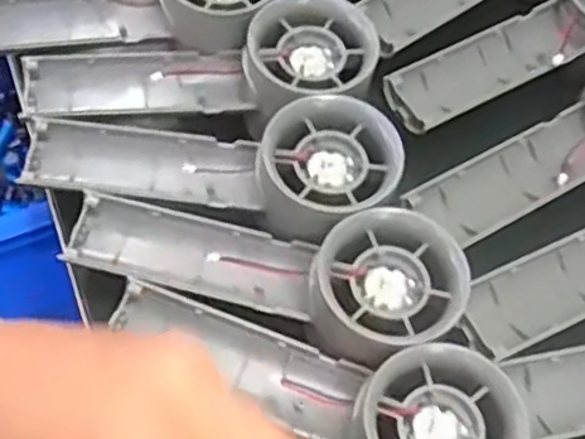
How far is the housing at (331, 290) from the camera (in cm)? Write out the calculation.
Edges: (65, 257), (470, 277)
Actual size ≈ 16.5 cm
Size in pixels = √((470 - 65)² + (277 - 257)²) = 405 px
Focal length ≈ 780 px
Depth = focal length × actual size / size in pixels = 780 × 16.5 / 405 = 31.8 cm
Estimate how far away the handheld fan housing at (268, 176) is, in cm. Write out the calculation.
Edges: (24, 169), (404, 169)
Actual size ≈ 16.4 cm
Size in pixels = 404 - 24 = 380 px
Depth = focal length × actual size / size in pixels = 780 × 16.4 / 380 = 33.7 cm
